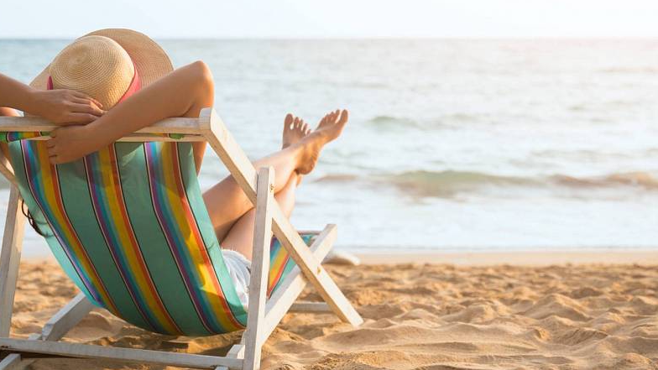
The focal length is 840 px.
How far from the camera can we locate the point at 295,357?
314 cm

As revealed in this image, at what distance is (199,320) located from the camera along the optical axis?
2910mm

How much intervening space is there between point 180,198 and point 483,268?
3.22m

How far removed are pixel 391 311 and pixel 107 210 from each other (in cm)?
184

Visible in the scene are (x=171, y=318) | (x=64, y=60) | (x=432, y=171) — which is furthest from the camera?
(x=432, y=171)

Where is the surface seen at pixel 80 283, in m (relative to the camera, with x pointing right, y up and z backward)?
(-0.86, -0.34, -2.93)

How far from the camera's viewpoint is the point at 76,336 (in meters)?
3.61

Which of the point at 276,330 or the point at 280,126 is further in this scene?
the point at 280,126

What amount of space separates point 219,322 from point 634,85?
17.6m

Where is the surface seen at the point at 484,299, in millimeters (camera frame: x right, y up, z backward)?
(782, -573, -4256)

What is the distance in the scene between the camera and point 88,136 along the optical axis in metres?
2.32

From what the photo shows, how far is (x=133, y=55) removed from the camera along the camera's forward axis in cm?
270

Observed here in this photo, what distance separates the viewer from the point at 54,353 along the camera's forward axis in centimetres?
284

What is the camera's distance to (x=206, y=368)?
2.82 metres

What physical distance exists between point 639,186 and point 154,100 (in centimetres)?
861

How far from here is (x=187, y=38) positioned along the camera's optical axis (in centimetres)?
3741

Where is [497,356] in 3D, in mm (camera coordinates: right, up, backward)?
(613, -627, -3092)

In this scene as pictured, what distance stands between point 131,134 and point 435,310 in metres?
2.12

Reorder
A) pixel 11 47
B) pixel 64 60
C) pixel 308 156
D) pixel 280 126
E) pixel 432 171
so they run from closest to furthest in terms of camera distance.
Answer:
pixel 64 60 → pixel 308 156 → pixel 432 171 → pixel 280 126 → pixel 11 47

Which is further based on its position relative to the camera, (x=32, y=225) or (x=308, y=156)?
(x=308, y=156)

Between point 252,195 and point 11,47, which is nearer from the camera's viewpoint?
point 252,195

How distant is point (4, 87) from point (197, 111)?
1.81ft

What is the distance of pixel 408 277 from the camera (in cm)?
503
